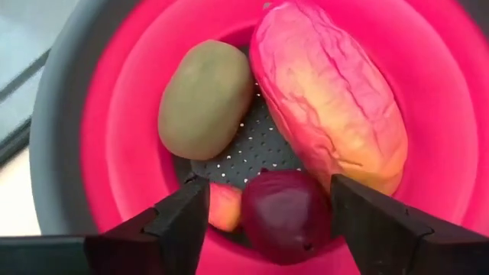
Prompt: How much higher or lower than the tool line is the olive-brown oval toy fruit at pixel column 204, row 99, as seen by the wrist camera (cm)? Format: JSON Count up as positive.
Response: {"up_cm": 3.1}

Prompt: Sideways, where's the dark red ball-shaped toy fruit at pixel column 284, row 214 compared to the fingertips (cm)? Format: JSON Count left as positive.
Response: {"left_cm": -0.7}

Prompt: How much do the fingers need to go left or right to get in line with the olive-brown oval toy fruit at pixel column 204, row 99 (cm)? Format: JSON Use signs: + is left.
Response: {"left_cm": 3.2}

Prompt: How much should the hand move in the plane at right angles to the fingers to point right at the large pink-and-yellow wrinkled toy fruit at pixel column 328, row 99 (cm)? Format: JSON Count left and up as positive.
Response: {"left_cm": -2.7, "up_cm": 3.5}

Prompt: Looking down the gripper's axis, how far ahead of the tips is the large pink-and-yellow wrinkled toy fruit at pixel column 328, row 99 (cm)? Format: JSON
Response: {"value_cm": 1.3}

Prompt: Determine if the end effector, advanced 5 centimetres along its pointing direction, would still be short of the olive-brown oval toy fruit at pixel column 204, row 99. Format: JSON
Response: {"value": false}

